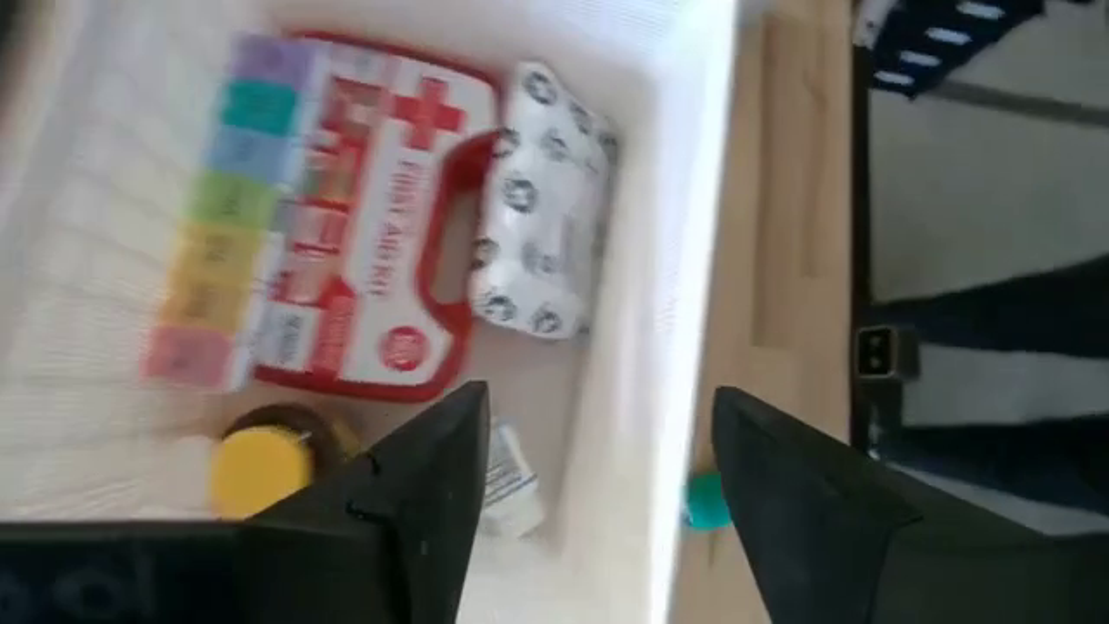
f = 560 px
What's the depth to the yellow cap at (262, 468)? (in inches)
roughly 11.5 inches
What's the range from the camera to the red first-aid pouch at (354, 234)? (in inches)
roughly 14.6 inches
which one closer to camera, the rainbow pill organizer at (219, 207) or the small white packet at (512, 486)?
the rainbow pill organizer
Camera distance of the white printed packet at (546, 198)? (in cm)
roughly 38.9 centimetres
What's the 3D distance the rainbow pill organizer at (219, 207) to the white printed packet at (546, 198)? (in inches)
roughly 8.0 inches
